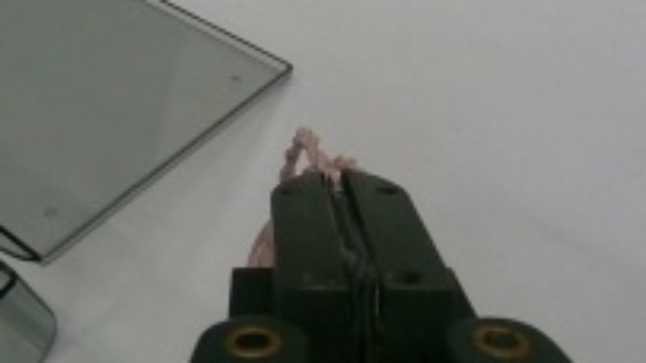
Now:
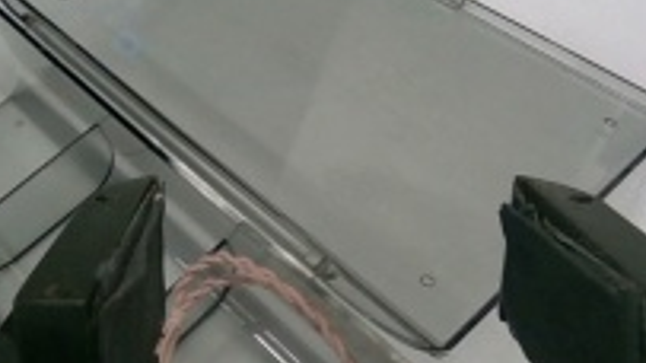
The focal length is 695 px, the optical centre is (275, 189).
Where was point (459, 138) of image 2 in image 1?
[124, 104]
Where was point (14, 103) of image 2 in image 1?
out of view
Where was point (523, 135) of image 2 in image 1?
[173, 96]
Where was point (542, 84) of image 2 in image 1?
[191, 54]
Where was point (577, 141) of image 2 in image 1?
[212, 97]
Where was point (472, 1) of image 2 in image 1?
out of view
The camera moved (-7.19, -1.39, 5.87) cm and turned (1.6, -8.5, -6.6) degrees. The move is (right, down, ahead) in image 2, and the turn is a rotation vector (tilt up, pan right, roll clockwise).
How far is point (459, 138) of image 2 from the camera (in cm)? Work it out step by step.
Same point in image 1: (124, 104)
Lens distortion: small
Corrected for the turn = (124, 104) rotated by (-1.6, 8.5, 6.6) degrees = (239, 115)
Disparity in x = 239 - 459 = -220 px
Pixels from centre = 239 - 275 = -36 px
Depth = (focal length * move right - pixels from centre * move ahead) / disparity = (695 * (-7.19) - (-36) * 5.87) / (-220) = (-4997.05 - (-211.32)) / (-220) = -4785.73 / (-220) = 21.8 cm
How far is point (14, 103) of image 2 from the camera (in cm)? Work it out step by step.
Same point in image 1: out of view, so can't triangulate
Depth by eye ≈ 24.9 cm
